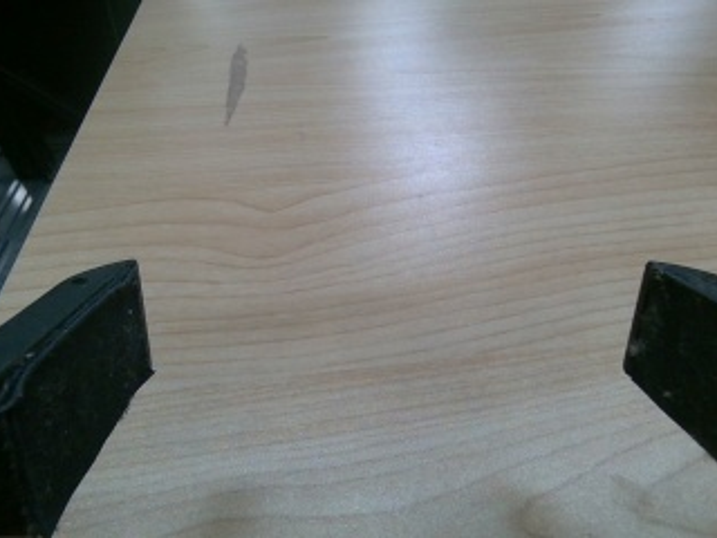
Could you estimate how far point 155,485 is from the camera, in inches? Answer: Approximately 5.0 in.
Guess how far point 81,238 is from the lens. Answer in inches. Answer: Approximately 7.4 in.
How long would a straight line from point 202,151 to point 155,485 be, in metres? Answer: Approximately 0.155 m.
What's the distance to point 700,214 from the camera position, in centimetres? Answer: Approximately 19.8 cm.
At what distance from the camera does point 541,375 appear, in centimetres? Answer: Approximately 14.9 cm.
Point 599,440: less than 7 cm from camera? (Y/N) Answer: N.
